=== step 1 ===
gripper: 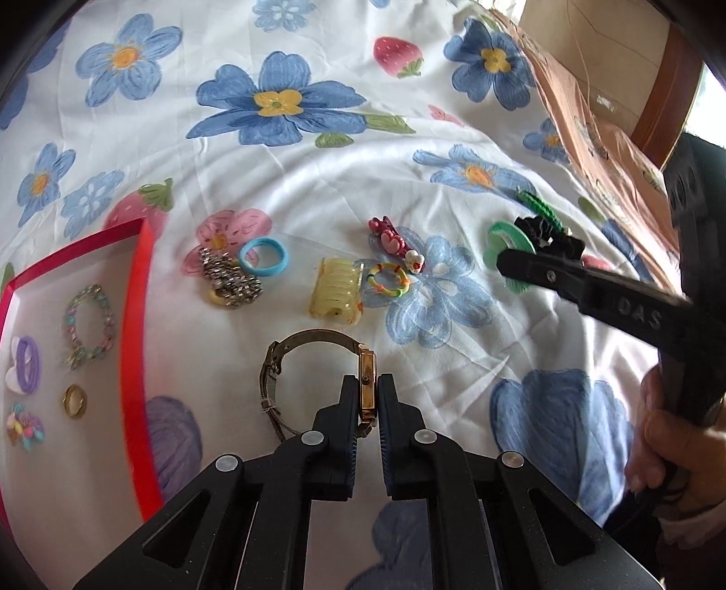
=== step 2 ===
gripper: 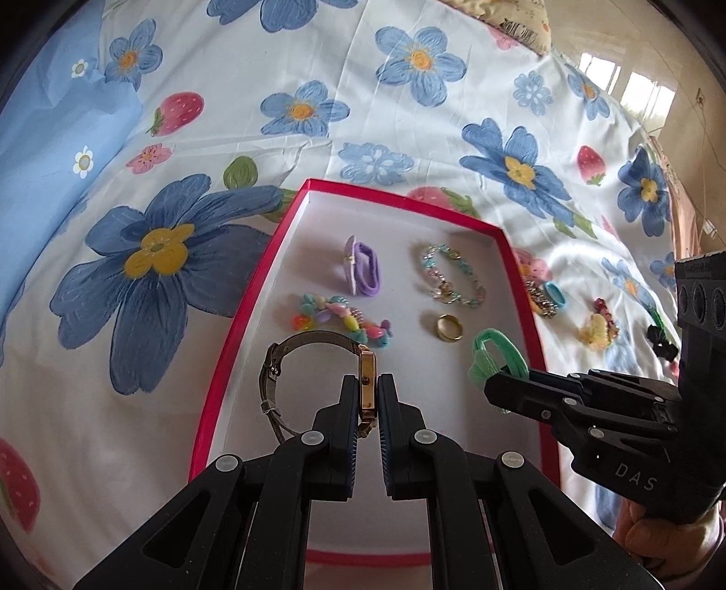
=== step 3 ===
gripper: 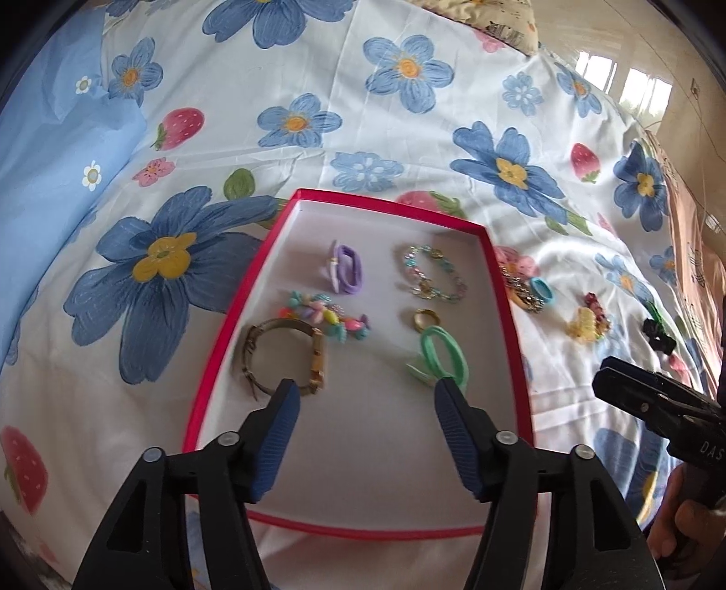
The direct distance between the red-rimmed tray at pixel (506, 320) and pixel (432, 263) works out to 9.3 cm.
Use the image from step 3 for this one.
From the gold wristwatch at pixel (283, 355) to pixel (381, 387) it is 7.2 cm.
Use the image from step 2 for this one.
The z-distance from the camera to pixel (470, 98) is 41.4 cm.
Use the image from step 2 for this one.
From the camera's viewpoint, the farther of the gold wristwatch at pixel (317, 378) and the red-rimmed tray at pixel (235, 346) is the gold wristwatch.
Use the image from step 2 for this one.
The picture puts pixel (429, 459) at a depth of 6.8 cm.
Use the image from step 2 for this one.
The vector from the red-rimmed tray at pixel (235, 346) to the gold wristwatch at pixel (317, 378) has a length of 5.6 cm.
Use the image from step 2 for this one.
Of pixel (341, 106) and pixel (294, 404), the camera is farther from pixel (341, 106).
